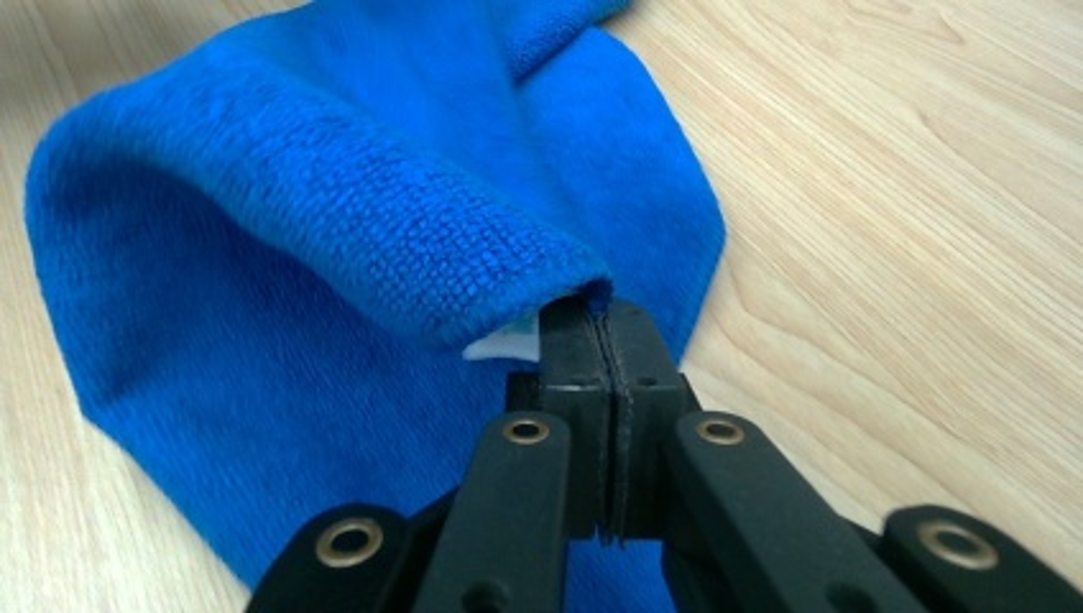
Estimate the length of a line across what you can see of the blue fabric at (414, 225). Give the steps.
Real size ≈ 18.1 cm
Edge pixels: (75, 386), (664, 107)
Size in the image = √((664 - 75)² + (386 - 107)²) = 652 px
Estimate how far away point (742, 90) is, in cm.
20.6
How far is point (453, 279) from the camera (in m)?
0.09
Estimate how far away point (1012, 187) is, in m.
0.18
